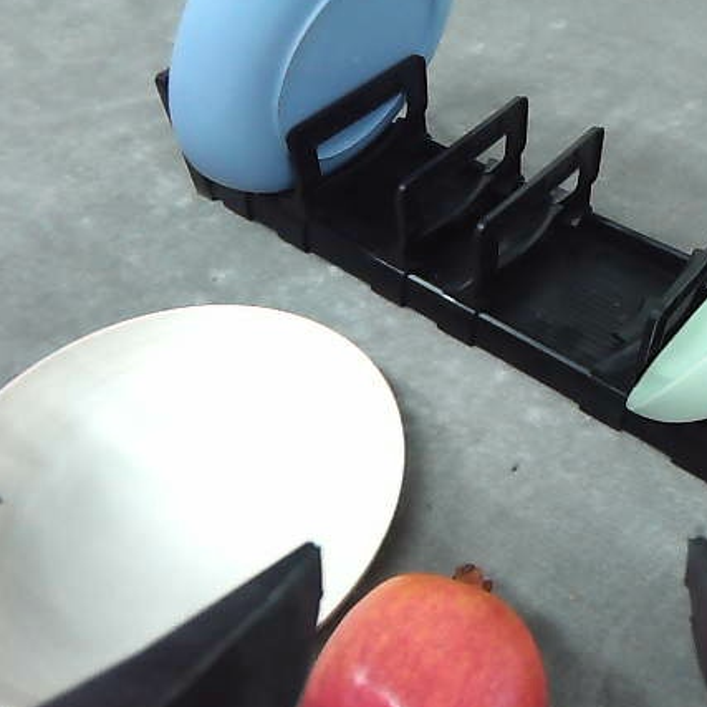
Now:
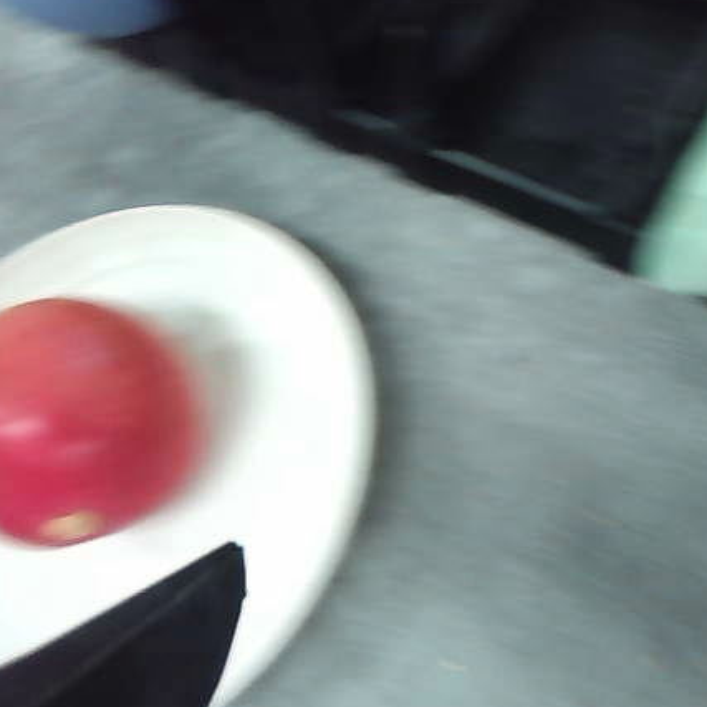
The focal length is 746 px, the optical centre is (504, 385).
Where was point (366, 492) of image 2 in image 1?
[383, 550]
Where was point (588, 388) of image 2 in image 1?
[569, 498]
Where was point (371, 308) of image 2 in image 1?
[409, 414]
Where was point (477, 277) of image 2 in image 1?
[492, 407]
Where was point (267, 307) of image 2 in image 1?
[327, 398]
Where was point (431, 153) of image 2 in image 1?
[475, 314]
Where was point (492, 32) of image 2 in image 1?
[531, 245]
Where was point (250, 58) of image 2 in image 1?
[347, 227]
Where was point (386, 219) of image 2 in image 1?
[427, 355]
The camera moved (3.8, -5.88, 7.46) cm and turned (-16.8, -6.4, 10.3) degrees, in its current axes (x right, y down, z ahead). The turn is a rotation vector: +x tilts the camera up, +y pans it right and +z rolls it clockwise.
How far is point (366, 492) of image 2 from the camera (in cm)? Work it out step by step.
In image 1: (383, 550)
Lens distortion: small
Corrected for the turn = (383, 550) rotated by (16.8, 6.4, -10.3) degrees = (480, 340)
Disparity in y = 340 − 492 = -152 px
Pixels from centre = 340 − 385 = -45 px
Depth = (focal length × move down − pixels from centre × move ahead) / disparity = (746 × (-5.88) − (-45) × 7.46) / (-152) = (-4386.48 − (-335.7)) / (-152) = -4050.78 / (-152) = 26.6 cm
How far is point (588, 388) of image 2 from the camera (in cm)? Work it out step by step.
In image 1: (569, 498)
Lens distortion: small
Corrected for the turn = (569, 498) rotated by (16.8, 6.4, -10.3) degrees = (654, 257)
Disparity in y = 257 − 388 = -131 px
Pixels from centre = 257 − 385 = -128 px
Depth = (focal length × move down − pixels from centre × move ahead) / disparity = (746 × (-5.88) − (-128) × 7.46) / (-131) = (-4386.48 − (-954.88)) / (-131) = -3431.6 / (-131) = 26.2 cm
